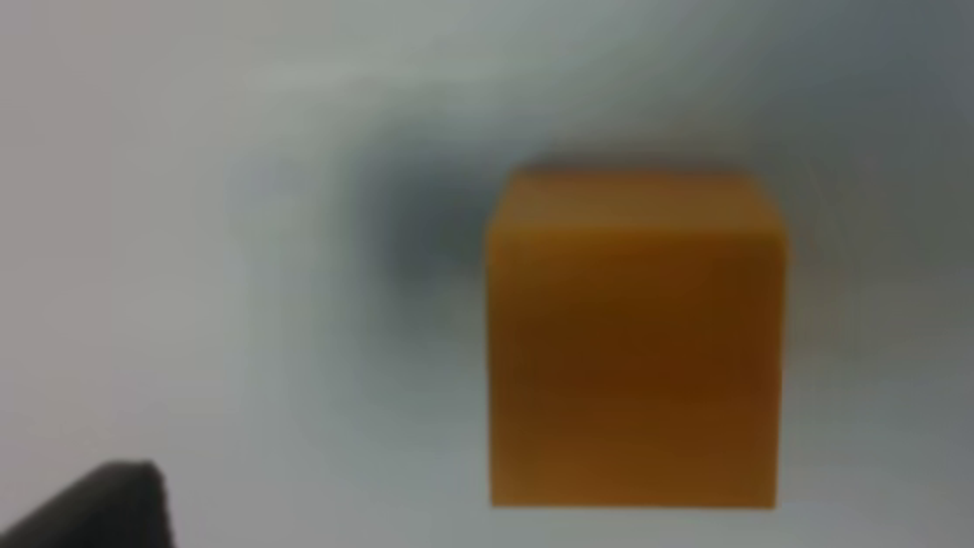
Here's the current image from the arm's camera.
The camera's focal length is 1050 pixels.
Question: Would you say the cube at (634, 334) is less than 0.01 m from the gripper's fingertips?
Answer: no

